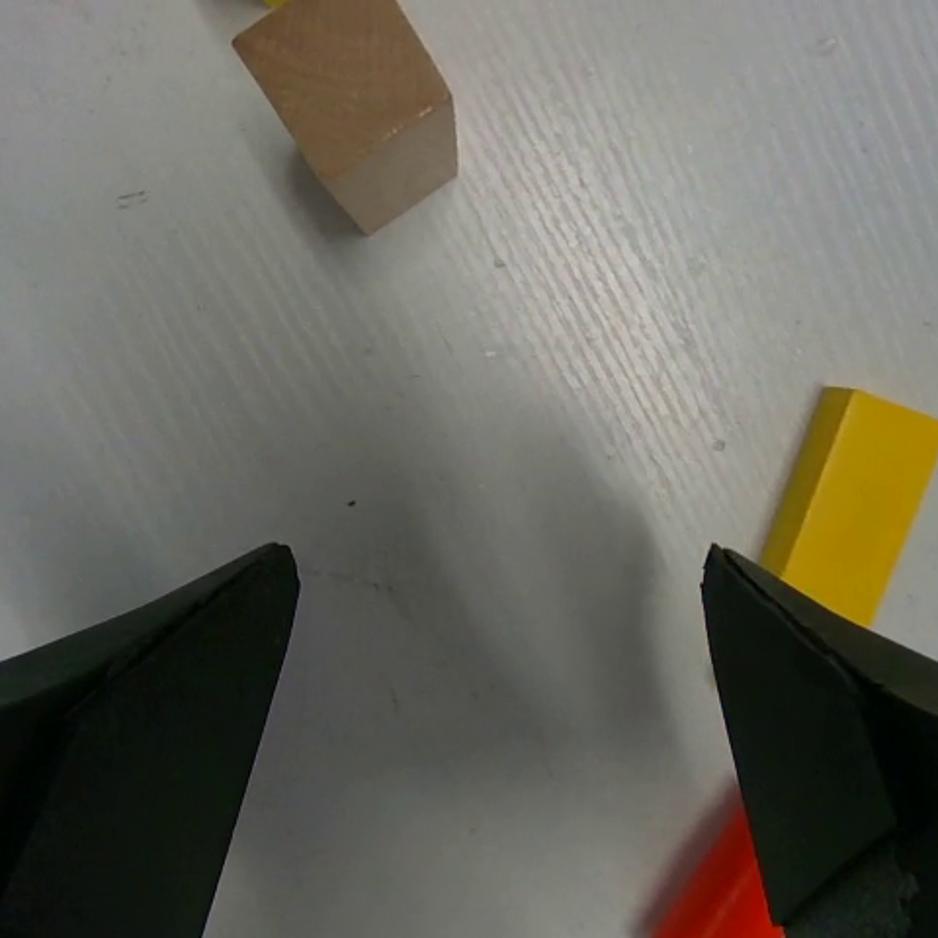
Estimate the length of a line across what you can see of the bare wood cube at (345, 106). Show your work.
Physical span ≈ 2.4 cm
Opposite edges: (294, 139), (429, 53)
Span in the image = √((429 − 294)² + (139 − 53)²) = 160 px
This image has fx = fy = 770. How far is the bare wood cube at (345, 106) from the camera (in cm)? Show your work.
Distance from the camera = focal length × physical span / span in the image = 770 × 2.4 / 160 = 11.6 cm
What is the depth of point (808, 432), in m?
0.18
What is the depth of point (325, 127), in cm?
11.6
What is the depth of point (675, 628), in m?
0.18
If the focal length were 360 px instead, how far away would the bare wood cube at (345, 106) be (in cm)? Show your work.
Distance from the camera = focal length × physical span / span in the image = 360 × 2.4 / 160 = 5.4 cm
